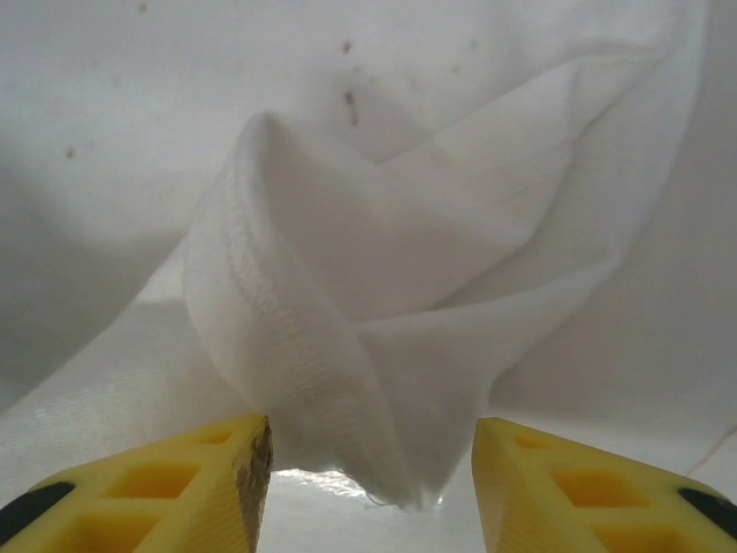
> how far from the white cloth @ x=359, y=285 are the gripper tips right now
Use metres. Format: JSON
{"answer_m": 0.041}
